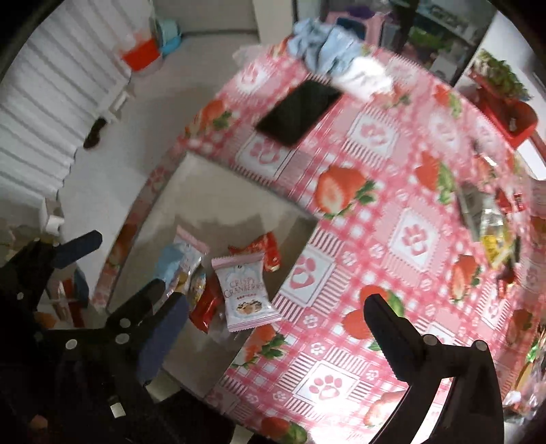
Find the tablecloth. Give the pixel, then the depth in cm.
column 375, row 239, 26 cm
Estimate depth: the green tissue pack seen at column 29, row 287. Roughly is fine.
No green tissue pack in view, so I can't say.
